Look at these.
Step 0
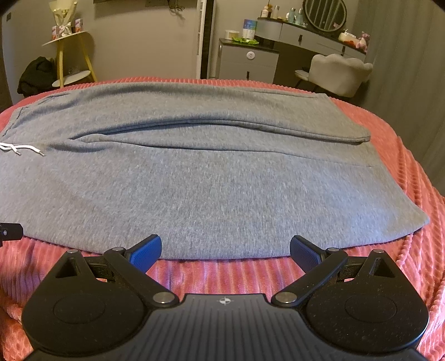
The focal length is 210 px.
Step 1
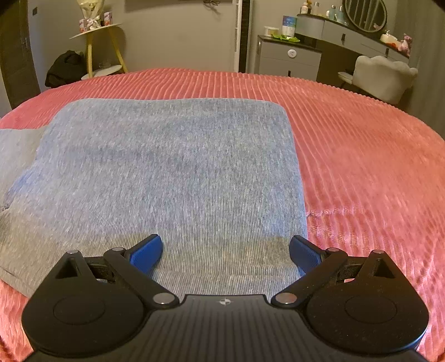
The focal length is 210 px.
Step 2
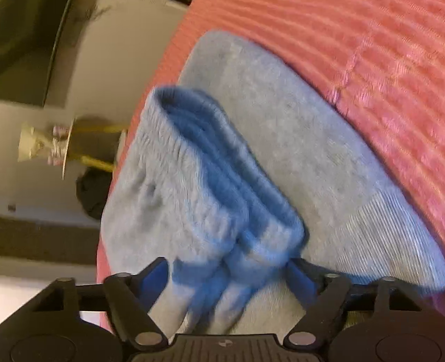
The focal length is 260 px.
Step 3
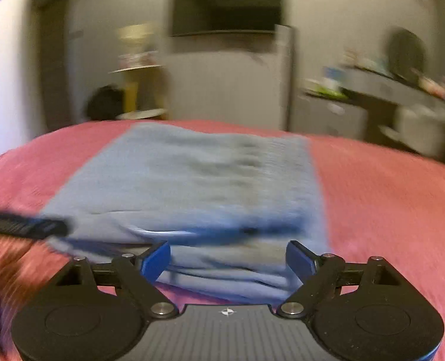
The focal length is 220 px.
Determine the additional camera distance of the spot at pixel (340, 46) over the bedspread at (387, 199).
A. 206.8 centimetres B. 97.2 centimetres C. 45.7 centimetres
B
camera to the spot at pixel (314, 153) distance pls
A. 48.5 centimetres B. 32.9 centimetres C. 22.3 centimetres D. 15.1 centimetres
A
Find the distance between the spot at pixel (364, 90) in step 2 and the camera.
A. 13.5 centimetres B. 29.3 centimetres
A
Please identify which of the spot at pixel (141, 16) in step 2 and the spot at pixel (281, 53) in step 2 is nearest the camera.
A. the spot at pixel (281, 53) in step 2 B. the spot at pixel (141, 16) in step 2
A
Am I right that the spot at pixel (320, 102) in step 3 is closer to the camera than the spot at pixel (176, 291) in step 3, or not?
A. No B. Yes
A
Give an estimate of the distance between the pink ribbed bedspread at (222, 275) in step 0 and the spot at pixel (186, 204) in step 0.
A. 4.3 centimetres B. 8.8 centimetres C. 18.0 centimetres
B
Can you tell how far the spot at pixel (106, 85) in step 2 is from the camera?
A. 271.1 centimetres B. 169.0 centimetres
B
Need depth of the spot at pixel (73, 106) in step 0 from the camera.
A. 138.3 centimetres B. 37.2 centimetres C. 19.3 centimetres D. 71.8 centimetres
B
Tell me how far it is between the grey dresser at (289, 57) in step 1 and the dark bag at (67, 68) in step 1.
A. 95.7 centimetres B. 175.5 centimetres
B
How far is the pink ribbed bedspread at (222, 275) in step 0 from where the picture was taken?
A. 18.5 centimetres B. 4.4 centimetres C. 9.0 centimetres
A
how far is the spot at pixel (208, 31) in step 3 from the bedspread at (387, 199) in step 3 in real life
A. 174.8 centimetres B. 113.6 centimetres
A
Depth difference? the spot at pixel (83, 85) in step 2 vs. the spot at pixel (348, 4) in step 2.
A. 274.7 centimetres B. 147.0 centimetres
B
